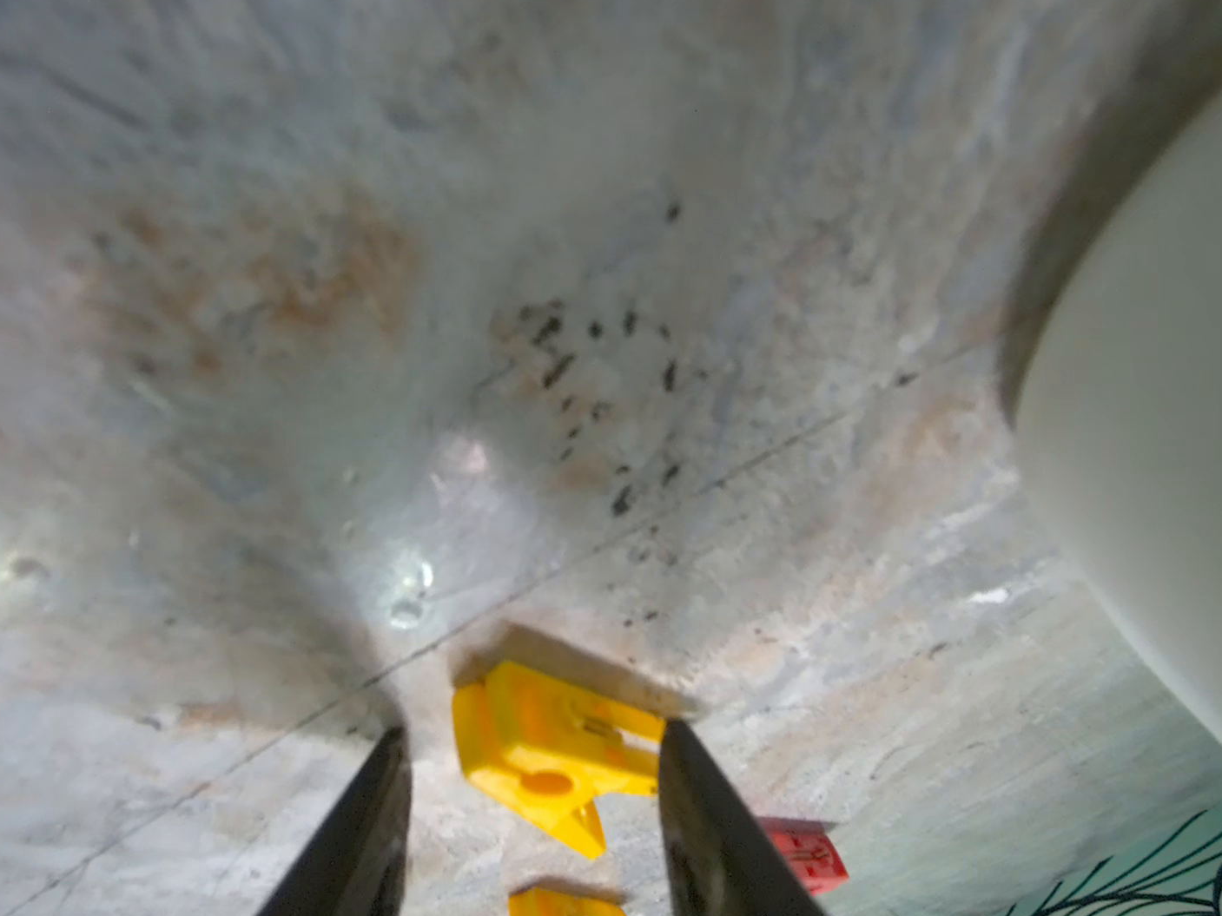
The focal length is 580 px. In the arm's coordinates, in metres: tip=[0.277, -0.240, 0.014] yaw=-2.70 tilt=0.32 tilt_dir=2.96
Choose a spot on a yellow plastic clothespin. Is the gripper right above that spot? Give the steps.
Yellow plastic clothespin: pixel (538, 732)
Going straight down, the gripper lands at: (536, 746)
Error right in the image ≈ -0.002 m
Error up in the image ≈ 0.013 m
Image right, in the arm's axes = (cos(yaw), sin(yaw)) = (cos(-2.70), sin(-2.70)) = (-0.904, -0.427)
Image up, in the arm's axes = (-sin(yaw), cos(yaw)) = (0.427, -0.904)
Move = error right × image right + error up × image up = -0.002 × (-0.904, -0.427) + 0.013 × (0.427, -0.904) = (0.007, -0.011) m
New position = tip + move = (0.277, -0.240) + (0.007, -0.011) = (0.284, -0.251) m
Length of the move = √(0.007² + (-0.011)²) = 0.013 m
Lined up (within 0.02 m)? 0.013 < 0.02, so yes
